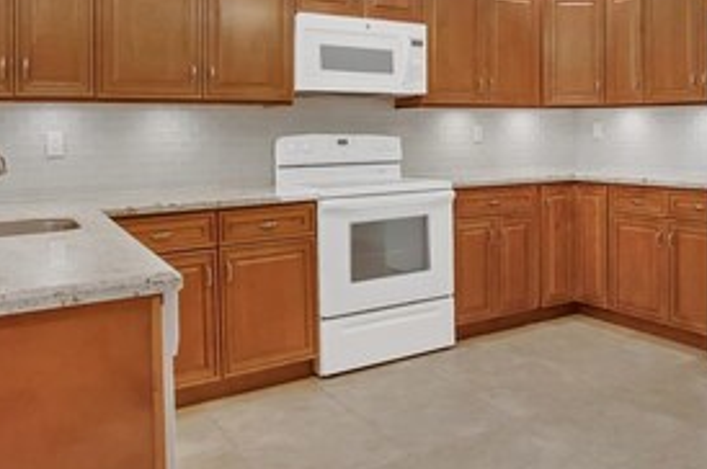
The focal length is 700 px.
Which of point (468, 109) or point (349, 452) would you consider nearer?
point (349, 452)

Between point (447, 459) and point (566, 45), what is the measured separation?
316cm

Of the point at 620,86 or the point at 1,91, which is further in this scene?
the point at 620,86

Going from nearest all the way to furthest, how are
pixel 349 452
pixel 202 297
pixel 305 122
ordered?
pixel 349 452
pixel 202 297
pixel 305 122

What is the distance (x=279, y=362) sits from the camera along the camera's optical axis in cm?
371

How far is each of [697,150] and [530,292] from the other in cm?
149

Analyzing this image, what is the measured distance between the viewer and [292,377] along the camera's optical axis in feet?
12.6

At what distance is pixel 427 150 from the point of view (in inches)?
186

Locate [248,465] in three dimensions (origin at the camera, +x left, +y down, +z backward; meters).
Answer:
(0.36, 0.85, -2.93)

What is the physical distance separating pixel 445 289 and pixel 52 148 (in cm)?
216

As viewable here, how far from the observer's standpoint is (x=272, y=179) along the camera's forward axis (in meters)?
4.25

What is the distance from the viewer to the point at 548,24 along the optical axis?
4.74 meters

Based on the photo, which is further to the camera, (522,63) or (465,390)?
(522,63)

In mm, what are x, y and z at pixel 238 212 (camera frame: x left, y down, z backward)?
(519, -126, -3530)

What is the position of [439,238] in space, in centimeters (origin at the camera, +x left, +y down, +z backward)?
(-52, 1, -404)

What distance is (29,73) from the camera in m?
3.42

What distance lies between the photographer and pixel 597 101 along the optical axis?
4629mm

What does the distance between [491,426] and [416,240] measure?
47.7 inches

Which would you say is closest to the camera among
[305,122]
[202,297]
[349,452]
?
[349,452]

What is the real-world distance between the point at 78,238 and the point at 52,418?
0.77 metres

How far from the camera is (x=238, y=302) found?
3.58 m

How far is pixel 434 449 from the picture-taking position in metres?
2.91

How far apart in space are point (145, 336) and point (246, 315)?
6.21ft
